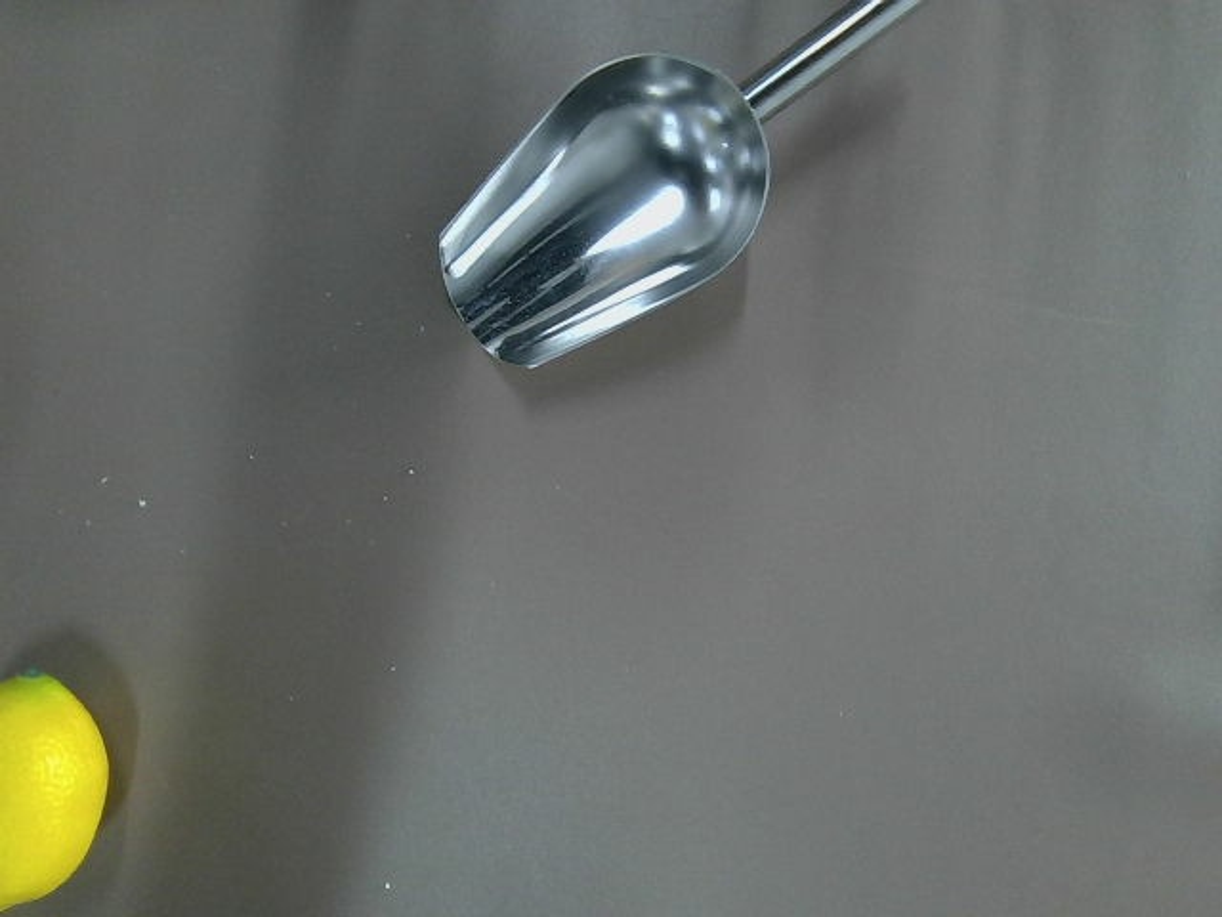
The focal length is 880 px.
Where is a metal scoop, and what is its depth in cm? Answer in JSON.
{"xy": [631, 195], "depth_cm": 37.3}
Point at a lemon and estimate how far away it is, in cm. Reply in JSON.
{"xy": [52, 753], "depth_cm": 34.1}
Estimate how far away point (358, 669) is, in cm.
38.8
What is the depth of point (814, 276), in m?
0.401
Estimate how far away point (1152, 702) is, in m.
0.399
